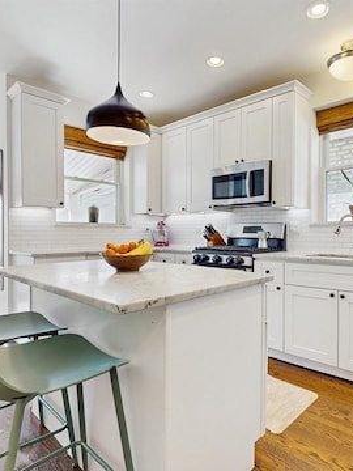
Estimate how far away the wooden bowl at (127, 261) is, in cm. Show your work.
Edges: (102, 256), (152, 256)
Physical size: about 25.0 cm
Size in the image = 152 - 102 = 50 px
Focal length: about 320 px
Depth = focal length * physical size / size in the image = 320 * 25.0 / 50 = 160.0 cm
